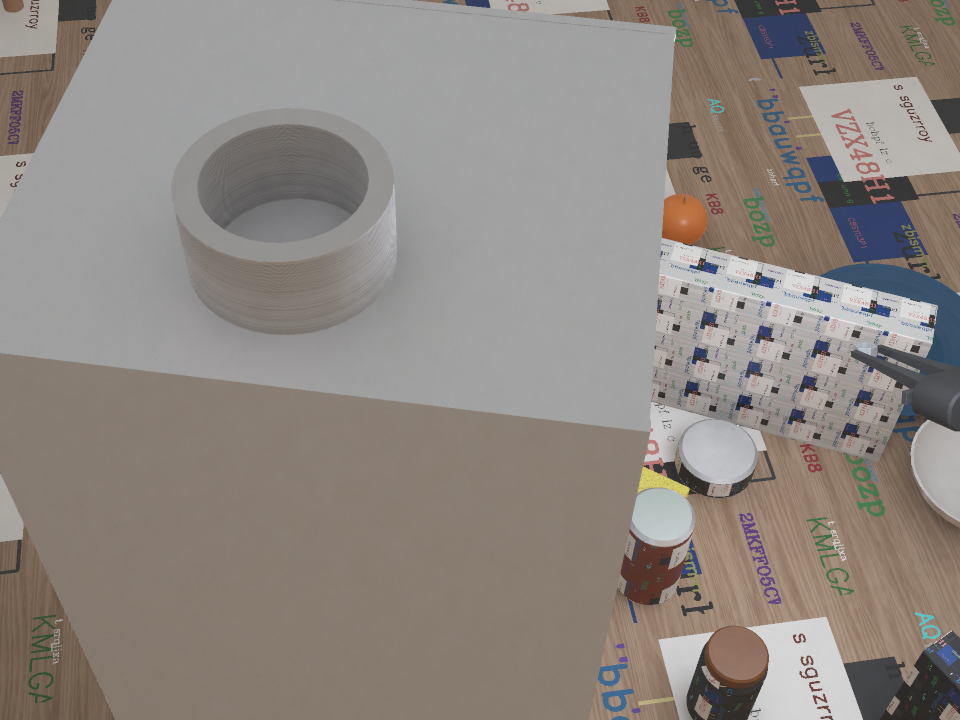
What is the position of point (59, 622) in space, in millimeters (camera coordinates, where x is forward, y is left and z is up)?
(1292, 413, -258)

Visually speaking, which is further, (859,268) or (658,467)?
(859,268)

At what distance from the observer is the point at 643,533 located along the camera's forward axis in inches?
48.41

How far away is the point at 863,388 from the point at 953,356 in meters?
0.231

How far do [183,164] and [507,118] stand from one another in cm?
18.1

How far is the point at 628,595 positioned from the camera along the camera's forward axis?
51.69 inches

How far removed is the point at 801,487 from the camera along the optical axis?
1.412m

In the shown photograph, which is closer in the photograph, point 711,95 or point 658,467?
point 658,467

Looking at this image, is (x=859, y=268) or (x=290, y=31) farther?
(x=859, y=268)

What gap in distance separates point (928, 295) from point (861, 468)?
0.269 metres

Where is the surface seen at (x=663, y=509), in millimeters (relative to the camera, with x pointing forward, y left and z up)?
(1247, -174, -142)

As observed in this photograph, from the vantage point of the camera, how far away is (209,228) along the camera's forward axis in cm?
56.5

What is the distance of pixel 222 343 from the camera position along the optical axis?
58.8 cm

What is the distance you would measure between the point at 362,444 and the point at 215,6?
293 mm

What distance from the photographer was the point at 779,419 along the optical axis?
4.698 feet

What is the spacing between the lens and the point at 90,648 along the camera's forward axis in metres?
0.810

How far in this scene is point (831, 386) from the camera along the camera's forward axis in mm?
1366
